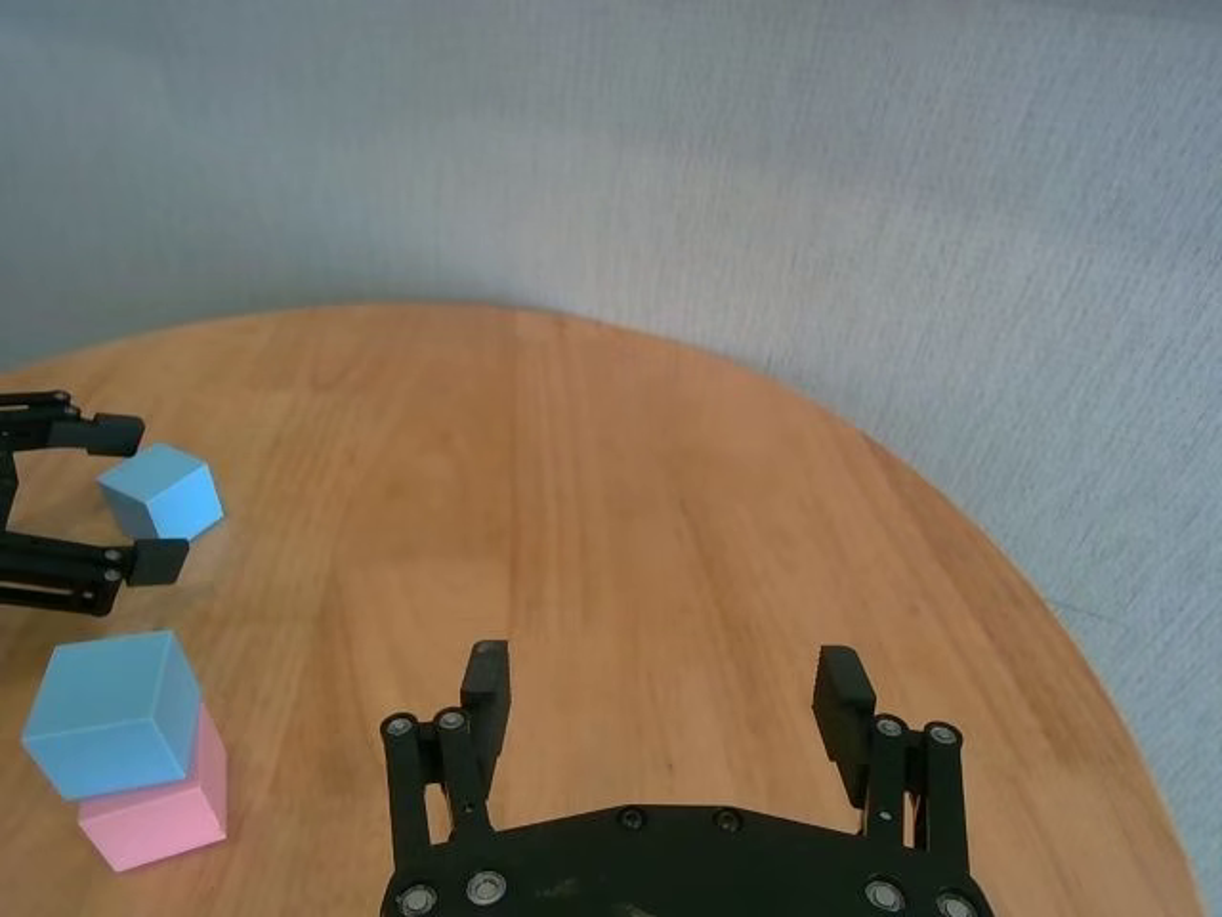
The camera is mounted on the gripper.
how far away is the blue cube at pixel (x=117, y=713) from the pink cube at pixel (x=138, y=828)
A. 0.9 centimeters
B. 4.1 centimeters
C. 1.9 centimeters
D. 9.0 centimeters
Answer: B
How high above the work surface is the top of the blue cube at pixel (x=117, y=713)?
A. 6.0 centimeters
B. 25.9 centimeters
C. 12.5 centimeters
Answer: A
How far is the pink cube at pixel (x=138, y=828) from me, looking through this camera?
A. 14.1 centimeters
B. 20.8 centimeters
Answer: B
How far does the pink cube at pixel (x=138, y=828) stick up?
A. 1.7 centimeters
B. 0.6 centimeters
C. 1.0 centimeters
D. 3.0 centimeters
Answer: D
